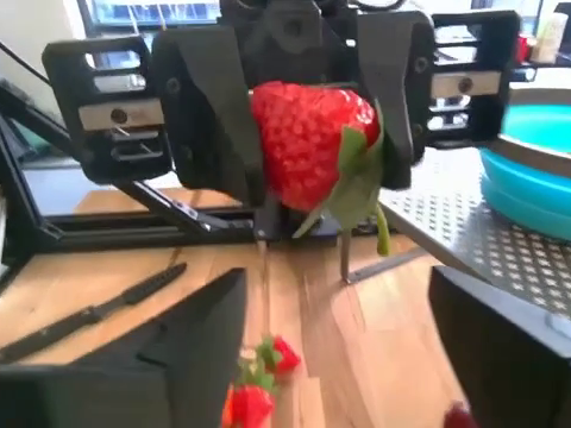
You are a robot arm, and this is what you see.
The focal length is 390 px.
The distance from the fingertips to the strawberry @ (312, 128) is 43 mm.
